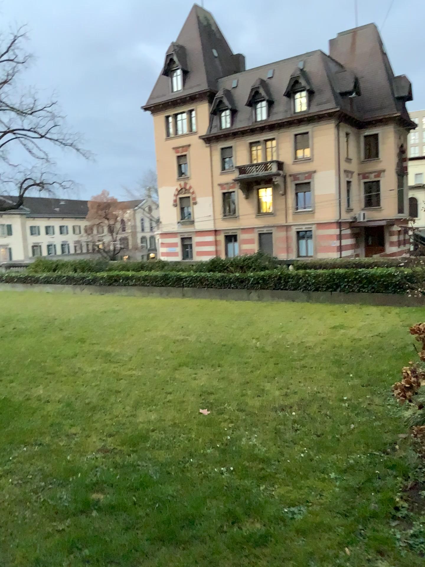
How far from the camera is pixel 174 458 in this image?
3285 mm

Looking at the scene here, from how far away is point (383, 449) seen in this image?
3.17 m

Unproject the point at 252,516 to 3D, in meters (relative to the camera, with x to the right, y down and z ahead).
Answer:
(0.22, 1.29, 2.54)

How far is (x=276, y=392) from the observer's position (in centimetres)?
449

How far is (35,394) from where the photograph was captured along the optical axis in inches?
192

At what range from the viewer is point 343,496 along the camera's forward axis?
2.65 metres

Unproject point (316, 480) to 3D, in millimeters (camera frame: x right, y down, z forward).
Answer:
(631, 1222, 2834)

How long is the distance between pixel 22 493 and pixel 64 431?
37.0 inches

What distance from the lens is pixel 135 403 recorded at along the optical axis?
4.45 m

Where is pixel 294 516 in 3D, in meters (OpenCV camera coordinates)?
(0.44, 1.27, 2.50)

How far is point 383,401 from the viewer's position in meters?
4.04

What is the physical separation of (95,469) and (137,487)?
42 cm

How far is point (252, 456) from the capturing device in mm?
3240

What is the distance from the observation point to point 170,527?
2502mm
